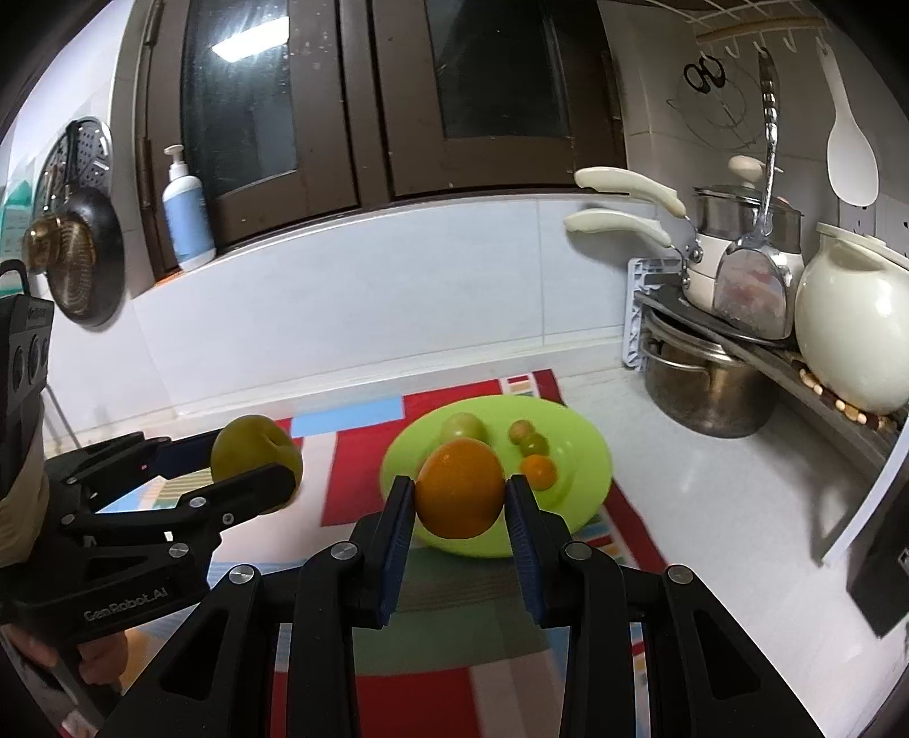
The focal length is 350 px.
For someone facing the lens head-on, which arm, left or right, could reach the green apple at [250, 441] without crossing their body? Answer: right
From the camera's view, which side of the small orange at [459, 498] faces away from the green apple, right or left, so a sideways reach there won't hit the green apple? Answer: right
